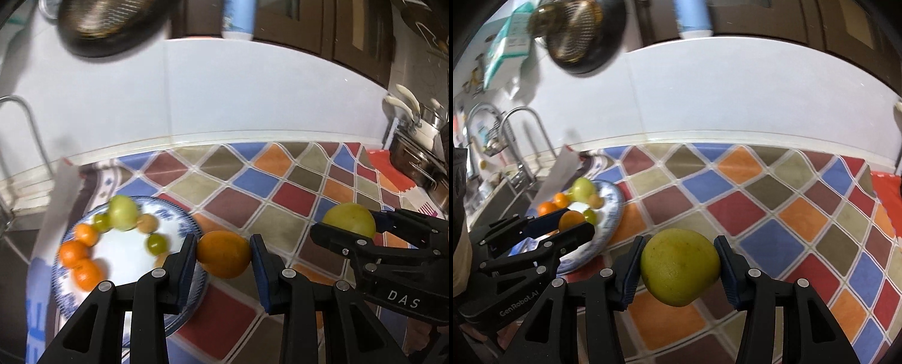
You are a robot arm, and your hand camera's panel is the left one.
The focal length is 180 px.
the blue-patterned plate at (177, 212) or the orange at (223, 253) nearer to camera
Of the blue-patterned plate at (177, 212) and the orange at (223, 253), the shallower in depth is the orange.
Is pixel (177, 335) farther from the camera than pixel (258, 96), or is it the other way around?
In this photo, of pixel (177, 335) and pixel (258, 96), the more distant one is pixel (258, 96).
Pixel (324, 166): more than 30 cm from the lens or not? Reply YES or NO.
YES.
Distance of pixel (199, 127) from the lens?
Along the camera's viewing axis, pixel (199, 127) is 34.2 cm out.
Depth check: which is nearer the camera, pixel (171, 218) or pixel (264, 273)?
Out of pixel (171, 218) and pixel (264, 273), closest to the camera is pixel (264, 273).
Find the distance between the orange at (223, 253) and the blue-patterned plate at (177, 212).
Straight-line distance, the orange at (223, 253) to the blue-patterned plate at (177, 212): 15.8 cm.
What depth does the camera see pixel (177, 157) at?
The z-distance from the camera to pixel (177, 157) is 33.3 cm.
